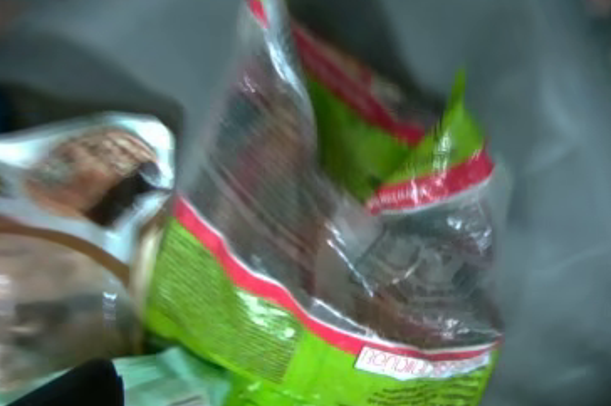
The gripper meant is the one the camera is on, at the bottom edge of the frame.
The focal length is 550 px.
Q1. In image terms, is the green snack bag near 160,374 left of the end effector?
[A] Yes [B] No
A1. A

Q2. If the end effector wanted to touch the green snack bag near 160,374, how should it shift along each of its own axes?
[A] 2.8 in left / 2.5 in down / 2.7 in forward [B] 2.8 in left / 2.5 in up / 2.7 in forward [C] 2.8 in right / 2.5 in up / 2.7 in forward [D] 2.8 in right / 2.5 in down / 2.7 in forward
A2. A

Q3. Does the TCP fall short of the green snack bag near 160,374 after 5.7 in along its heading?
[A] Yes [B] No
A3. B

